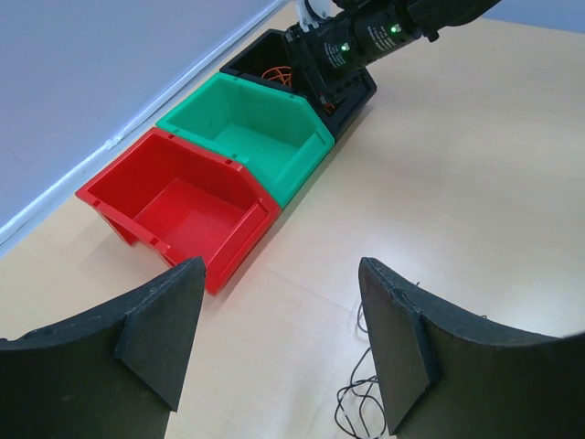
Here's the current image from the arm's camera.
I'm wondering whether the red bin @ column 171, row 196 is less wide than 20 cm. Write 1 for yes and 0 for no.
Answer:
1
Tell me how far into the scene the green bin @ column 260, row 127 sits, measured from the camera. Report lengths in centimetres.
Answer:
49.6 cm.
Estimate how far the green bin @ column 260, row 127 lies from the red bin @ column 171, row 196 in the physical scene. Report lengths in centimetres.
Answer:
15.3 cm.
